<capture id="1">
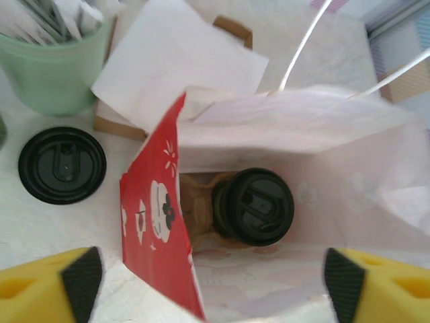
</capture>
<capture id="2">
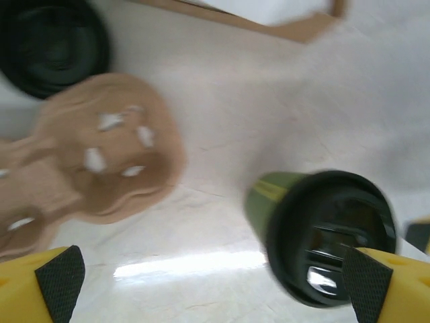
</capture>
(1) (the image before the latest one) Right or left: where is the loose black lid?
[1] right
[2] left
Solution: [2] left
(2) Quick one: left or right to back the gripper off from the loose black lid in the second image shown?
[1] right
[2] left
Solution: [1] right
